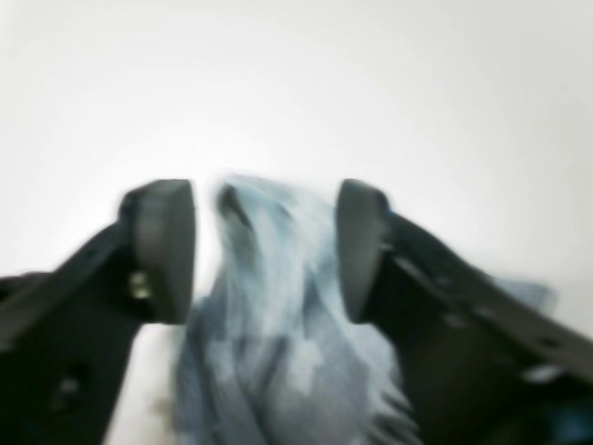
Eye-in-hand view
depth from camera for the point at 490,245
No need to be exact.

22 centimeters

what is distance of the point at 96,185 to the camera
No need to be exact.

28 centimeters

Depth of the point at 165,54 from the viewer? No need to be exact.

29 centimeters

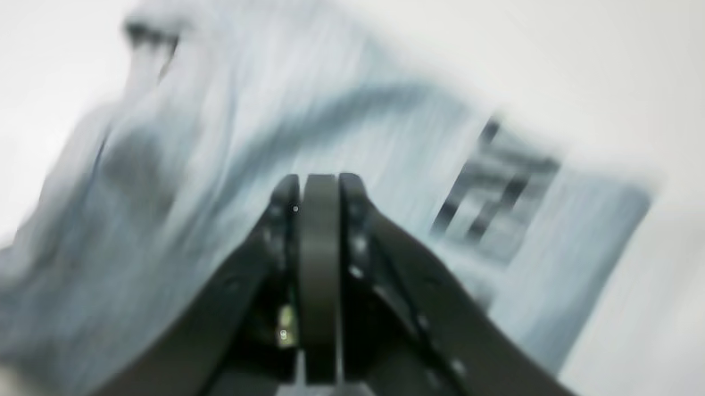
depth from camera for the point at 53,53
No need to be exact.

22 centimeters

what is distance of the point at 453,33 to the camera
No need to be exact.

20 centimeters

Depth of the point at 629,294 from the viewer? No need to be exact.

18 centimeters

